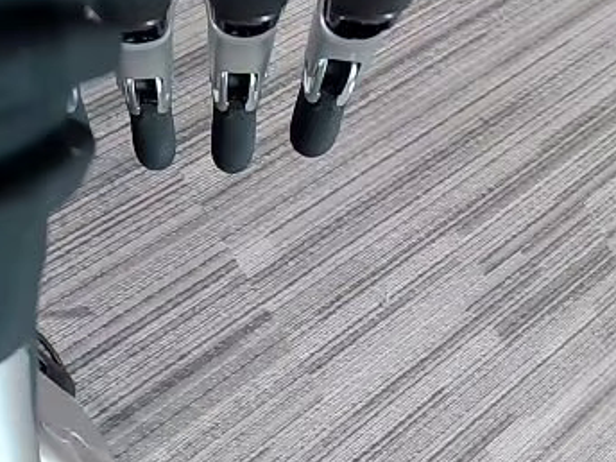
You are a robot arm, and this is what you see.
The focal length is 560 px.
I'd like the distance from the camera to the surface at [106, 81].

57.5 centimeters

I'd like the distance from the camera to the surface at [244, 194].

61.0 centimeters

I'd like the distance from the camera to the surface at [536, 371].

70.5 centimeters

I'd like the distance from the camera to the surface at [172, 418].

52.4 centimeters

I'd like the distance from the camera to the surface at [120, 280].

53.3 centimeters

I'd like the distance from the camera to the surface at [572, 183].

78.6 centimeters

